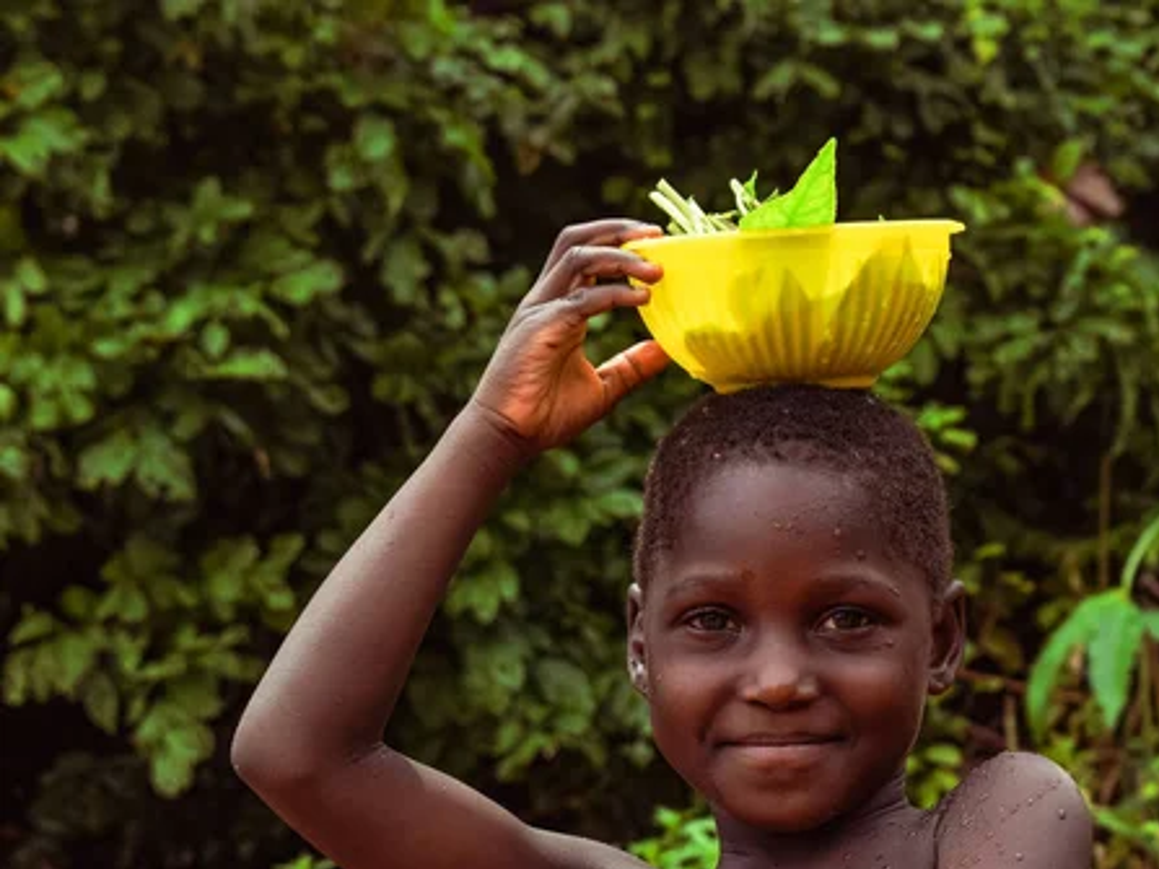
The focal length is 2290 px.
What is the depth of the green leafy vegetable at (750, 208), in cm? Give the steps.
Opposite edges: (649, 198), (837, 152)
True size ≈ 19.3 cm
Size in pixels = √((837 − 649)² + (198 − 152)²) = 194 px
Distance = focal length × true size ÷ size in pixels = 2290 × 19.3 ÷ 194 = 227.8 cm
